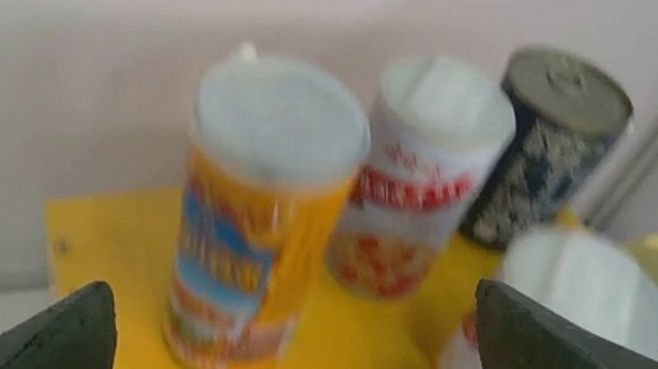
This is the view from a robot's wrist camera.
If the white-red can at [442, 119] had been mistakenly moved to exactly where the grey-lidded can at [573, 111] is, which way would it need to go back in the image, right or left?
left
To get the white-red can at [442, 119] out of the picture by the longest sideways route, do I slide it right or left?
left
